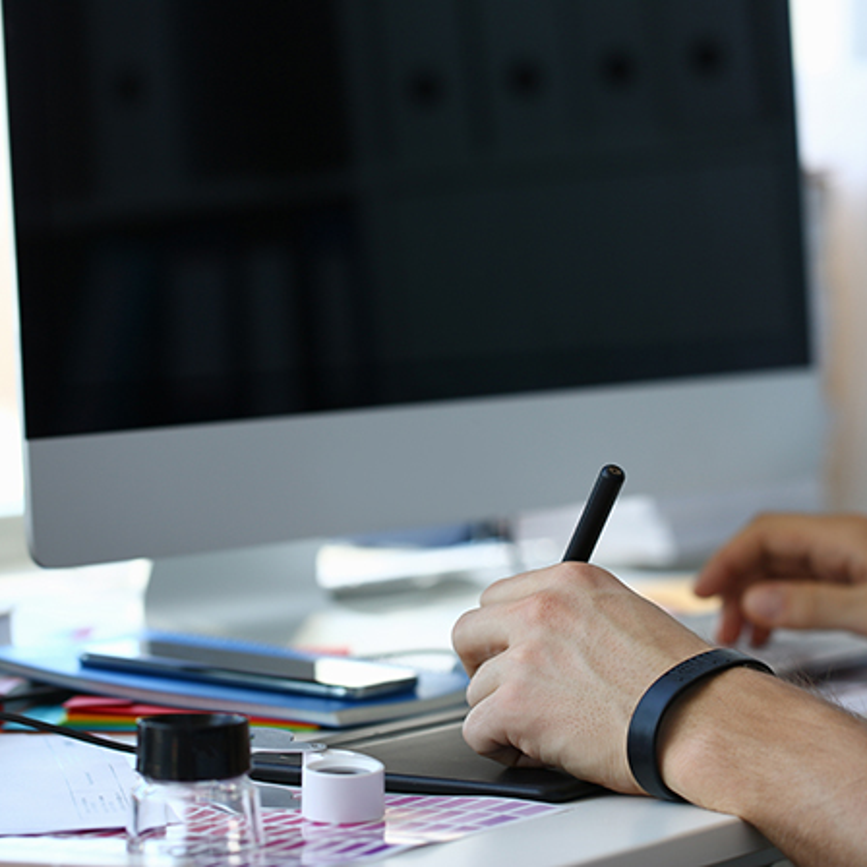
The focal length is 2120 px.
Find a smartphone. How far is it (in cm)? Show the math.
Location: (252, 670)
Opposite edges: (82, 655), (415, 686)
Span in pixels = √((415 − 82)² + (686 − 655)²) = 334 px
True span ≈ 15.8 cm
Distance = focal length × true span / span in pixels = 2120 × 15.8 / 334 = 100.3 cm
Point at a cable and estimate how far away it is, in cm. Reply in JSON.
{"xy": [37, 724], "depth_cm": 94.5}
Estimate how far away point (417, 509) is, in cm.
117.0
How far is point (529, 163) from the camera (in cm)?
123.9
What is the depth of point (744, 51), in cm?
138.1
